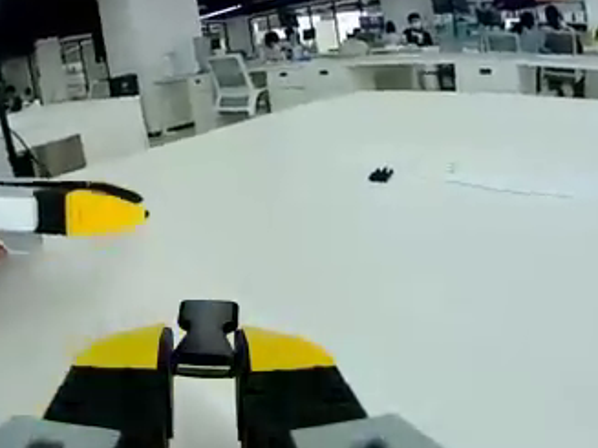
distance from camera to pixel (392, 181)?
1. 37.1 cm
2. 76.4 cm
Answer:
1.
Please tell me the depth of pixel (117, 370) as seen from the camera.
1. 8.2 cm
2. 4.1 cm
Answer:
1.
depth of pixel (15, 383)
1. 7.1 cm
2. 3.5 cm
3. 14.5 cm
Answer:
3.
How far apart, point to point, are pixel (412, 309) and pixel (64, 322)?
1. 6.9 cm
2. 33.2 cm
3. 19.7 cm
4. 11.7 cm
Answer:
3.
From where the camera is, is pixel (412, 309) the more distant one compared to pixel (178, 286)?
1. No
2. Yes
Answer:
1.
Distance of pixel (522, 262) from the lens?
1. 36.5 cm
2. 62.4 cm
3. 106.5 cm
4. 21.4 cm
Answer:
4.
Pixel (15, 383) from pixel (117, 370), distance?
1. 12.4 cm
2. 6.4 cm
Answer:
1.
